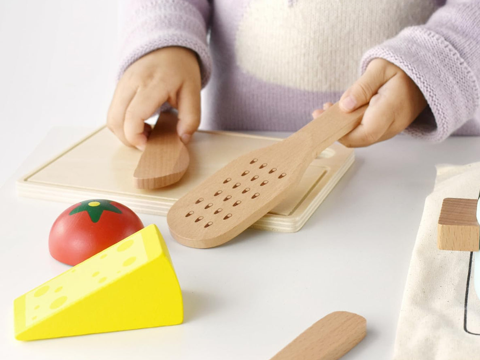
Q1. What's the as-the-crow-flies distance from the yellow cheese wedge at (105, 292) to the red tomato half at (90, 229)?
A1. About 8.0 centimeters.

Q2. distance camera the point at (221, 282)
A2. About 61.4 centimeters.

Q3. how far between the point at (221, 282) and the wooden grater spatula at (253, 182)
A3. About 9.4 centimeters.

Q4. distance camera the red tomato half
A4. About 62.1 centimeters.

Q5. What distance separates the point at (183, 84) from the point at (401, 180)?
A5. About 20.6 centimeters.

